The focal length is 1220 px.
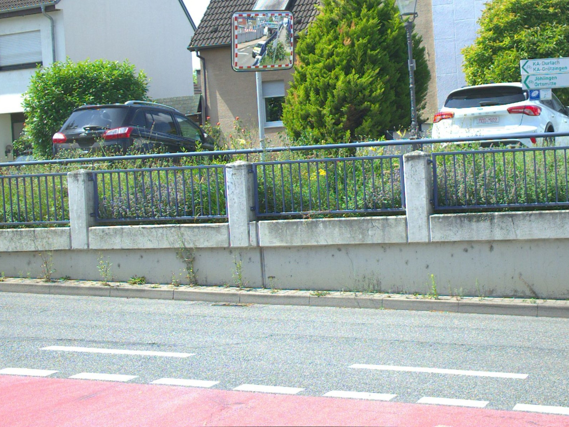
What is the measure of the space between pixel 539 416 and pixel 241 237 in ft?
29.7

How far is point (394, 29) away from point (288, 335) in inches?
851

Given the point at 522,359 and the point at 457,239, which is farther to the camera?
the point at 457,239

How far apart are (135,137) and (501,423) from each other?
45.7 ft

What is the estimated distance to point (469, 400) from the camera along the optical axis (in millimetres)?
9007

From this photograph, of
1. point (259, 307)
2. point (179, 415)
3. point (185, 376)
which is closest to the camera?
point (179, 415)

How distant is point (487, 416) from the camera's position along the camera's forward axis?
8383 millimetres

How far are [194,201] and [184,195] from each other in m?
0.16

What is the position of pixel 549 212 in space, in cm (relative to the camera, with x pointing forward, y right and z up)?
(1549, 337, 2)

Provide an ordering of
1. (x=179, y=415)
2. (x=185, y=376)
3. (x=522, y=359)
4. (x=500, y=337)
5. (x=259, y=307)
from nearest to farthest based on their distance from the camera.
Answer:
(x=179, y=415)
(x=185, y=376)
(x=522, y=359)
(x=500, y=337)
(x=259, y=307)

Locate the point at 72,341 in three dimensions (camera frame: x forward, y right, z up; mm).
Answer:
(11941, -2077, -1241)

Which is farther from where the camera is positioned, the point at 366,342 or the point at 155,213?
the point at 155,213

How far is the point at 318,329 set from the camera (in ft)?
43.3

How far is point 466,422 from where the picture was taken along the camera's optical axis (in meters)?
8.14

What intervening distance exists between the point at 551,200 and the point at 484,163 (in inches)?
47.3

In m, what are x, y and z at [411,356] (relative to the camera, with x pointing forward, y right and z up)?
(11.21, 1.17, -1.30)

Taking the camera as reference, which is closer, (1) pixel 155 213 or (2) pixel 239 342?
(2) pixel 239 342

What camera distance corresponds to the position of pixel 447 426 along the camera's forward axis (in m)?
7.98

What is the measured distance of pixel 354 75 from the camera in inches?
1252

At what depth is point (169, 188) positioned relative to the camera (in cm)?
1777

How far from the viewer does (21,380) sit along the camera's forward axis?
9.47m

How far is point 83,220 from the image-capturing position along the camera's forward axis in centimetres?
1792

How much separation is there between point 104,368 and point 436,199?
22.9 ft
